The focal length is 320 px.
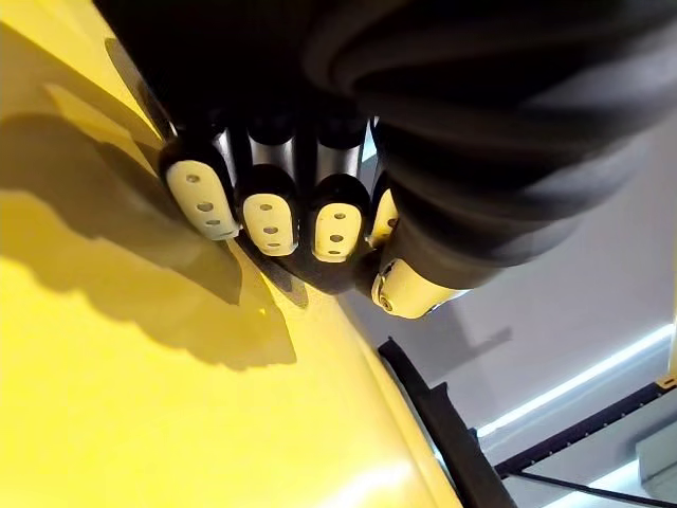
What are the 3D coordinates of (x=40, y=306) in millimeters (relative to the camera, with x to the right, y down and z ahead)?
(-64, 9, 66)

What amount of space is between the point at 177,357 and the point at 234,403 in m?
0.024

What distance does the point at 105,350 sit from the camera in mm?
72

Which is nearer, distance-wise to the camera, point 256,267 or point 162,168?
point 162,168

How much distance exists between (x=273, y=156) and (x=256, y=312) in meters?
0.062

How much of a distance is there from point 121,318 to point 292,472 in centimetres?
6.0

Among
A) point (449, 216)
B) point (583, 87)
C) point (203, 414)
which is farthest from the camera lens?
point (203, 414)

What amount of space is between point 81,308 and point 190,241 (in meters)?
0.039

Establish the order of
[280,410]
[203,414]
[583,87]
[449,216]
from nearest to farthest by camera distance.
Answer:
[583,87] < [449,216] < [203,414] < [280,410]

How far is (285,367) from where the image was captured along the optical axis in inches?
4.76

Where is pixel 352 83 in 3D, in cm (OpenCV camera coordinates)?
(0.1, -3.6, 6.3)

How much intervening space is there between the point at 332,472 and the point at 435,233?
0.274 ft

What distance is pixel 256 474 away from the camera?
8.8 centimetres

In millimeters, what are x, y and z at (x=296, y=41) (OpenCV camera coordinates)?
(-10, -46, 66)

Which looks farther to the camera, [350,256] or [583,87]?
[350,256]

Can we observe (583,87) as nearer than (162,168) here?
Yes

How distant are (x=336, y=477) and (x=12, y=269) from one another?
0.099 m

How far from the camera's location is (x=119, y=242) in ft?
0.203

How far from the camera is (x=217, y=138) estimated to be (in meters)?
0.091

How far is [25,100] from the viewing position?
3.50 inches

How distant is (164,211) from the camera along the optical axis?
11.0 centimetres

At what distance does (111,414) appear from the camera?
6.5cm

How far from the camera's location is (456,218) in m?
0.065
